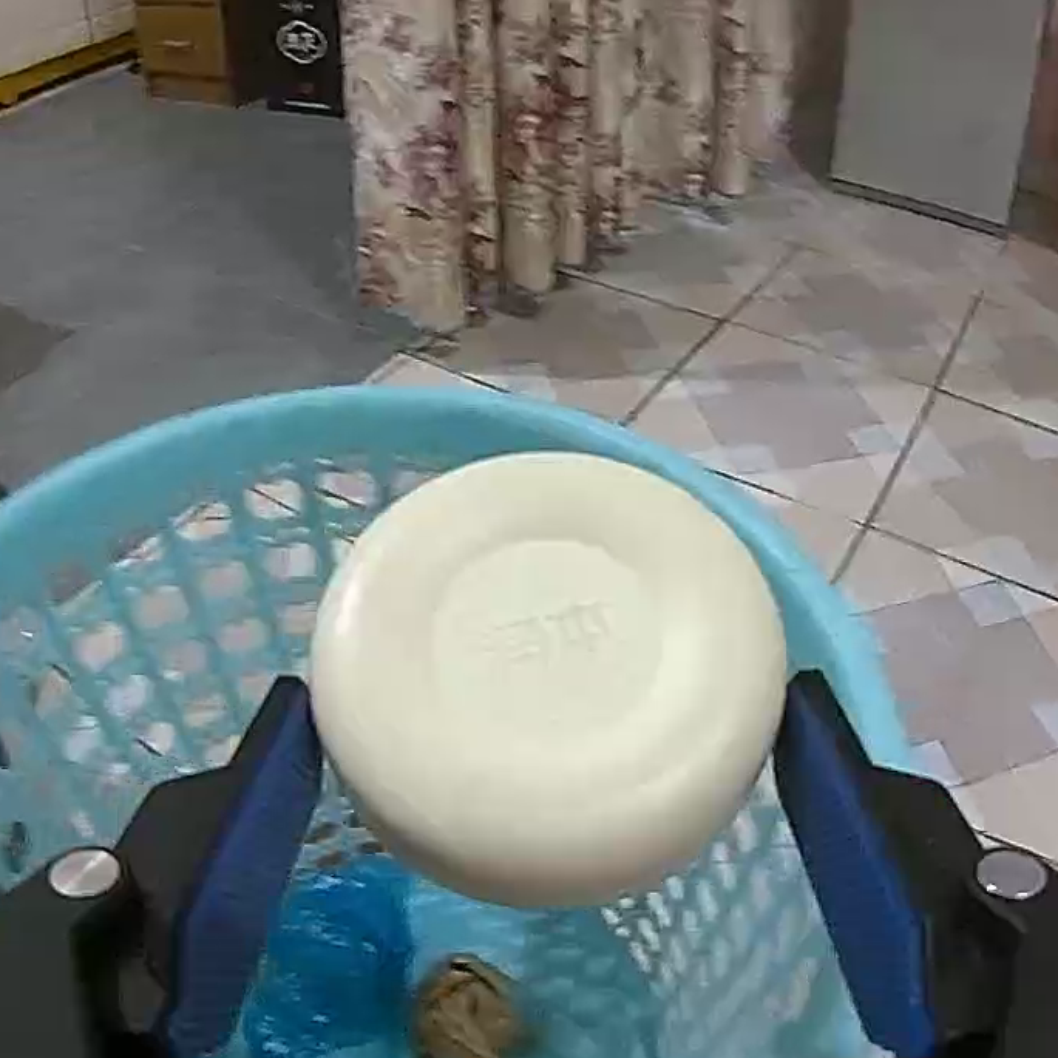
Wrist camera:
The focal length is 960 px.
the white disc grasp width (cm): 6
the white disc depth (from camera) (cm): 11
